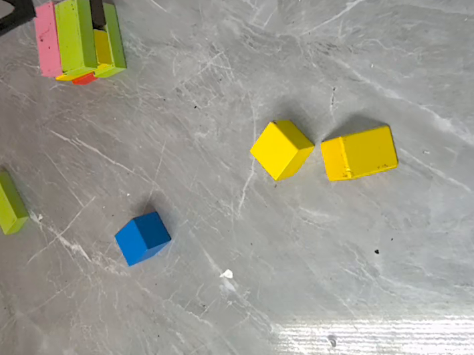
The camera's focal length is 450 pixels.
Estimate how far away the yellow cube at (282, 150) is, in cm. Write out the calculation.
Actual size ≈ 3.6 cm
Edge pixels: (263, 131), (299, 167)
Size in pixels = √((299 - 263)² + (167 - 131)²) = 51 px
Distance from the camera = focal length · actual size / size in pixels = 450 · 3.6 / 51 = 31.8 cm
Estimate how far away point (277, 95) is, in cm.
36.0
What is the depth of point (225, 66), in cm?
38.1
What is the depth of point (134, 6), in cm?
42.5
